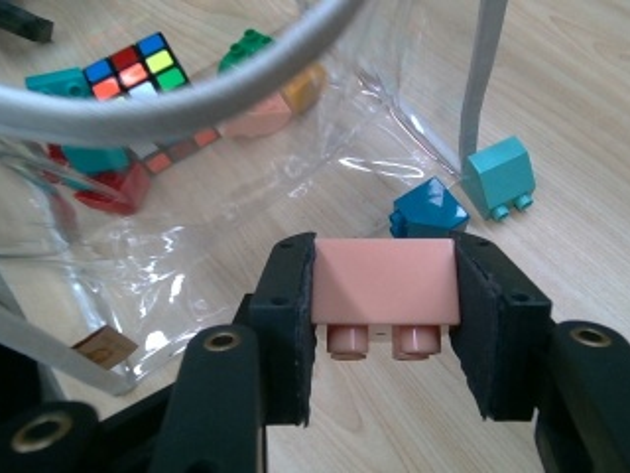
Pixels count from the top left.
the teal plastic brick located at [501, 178] camera depth = 23.4 centimeters
the spot at [109, 290] camera depth = 27.9 centimeters
the multicoloured puzzle cube located at [134, 66] camera depth = 27.3 centimeters
the dark blue faceted block located at [428, 209] camera depth = 22.8 centimeters
the pale pink plastic building brick located at [382, 282] camera depth = 9.2 centimeters
the spot at [351, 436] camera depth = 21.9 centimeters
